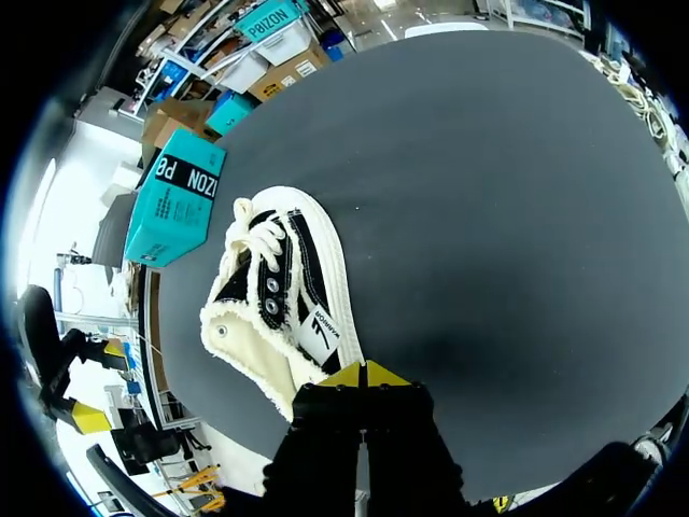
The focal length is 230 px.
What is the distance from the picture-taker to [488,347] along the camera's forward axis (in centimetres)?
15.6

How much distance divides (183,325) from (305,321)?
40.7 centimetres

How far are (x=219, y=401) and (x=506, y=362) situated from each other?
0.420 meters

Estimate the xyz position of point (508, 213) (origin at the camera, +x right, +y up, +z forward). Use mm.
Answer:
(131, 53, 161)

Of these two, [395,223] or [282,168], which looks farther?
[282,168]

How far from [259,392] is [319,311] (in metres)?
0.176

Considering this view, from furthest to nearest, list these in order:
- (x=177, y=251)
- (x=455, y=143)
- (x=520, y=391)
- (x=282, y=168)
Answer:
1. (x=177, y=251)
2. (x=282, y=168)
3. (x=455, y=143)
4. (x=520, y=391)

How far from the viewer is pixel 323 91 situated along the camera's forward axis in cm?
29.3

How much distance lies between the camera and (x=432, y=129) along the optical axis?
0.660 ft

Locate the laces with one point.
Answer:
(259, 240)

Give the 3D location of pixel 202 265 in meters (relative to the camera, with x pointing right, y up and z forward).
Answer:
(-0.295, 0.016, 0.355)

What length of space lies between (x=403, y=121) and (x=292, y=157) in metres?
0.162

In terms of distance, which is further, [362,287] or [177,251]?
[177,251]

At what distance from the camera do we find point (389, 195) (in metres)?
0.212

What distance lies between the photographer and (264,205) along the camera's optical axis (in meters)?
0.210

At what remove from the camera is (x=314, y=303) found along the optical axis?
0.180m

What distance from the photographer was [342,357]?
0.179 m

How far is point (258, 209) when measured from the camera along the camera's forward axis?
0.210 metres
